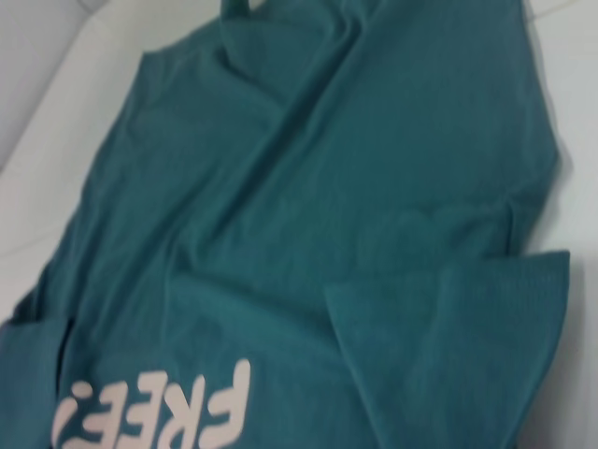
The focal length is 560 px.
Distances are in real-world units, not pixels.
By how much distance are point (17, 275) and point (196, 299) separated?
35.8 centimetres

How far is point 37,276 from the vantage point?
1.981 ft

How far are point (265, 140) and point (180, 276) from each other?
120 millimetres

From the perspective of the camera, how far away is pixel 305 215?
14.50 inches

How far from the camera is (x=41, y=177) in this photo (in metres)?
0.78

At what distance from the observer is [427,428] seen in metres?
0.23

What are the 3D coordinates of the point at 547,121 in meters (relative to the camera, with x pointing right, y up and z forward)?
(0.123, 0.054, 0.289)

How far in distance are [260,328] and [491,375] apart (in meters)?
0.14

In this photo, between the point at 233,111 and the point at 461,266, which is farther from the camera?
the point at 233,111

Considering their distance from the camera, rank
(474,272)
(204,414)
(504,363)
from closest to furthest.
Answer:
(504,363) < (474,272) < (204,414)

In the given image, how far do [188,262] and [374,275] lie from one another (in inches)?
6.73

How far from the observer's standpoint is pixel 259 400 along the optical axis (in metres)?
0.31

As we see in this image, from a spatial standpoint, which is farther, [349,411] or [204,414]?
[204,414]

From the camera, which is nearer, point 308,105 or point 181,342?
point 181,342

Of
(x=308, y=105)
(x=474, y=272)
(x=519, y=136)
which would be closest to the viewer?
(x=474, y=272)

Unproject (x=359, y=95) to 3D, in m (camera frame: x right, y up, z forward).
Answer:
(0.039, 0.093, 0.401)

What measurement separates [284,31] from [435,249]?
31.0cm

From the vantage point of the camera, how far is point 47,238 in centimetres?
64.7

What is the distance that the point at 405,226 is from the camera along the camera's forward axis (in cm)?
30.6

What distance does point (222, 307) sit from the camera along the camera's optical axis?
1.202ft

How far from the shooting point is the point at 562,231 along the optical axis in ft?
0.83

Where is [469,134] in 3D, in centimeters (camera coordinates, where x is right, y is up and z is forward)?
(9.2, 5.2, 31.6)

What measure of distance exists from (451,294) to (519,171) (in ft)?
0.24
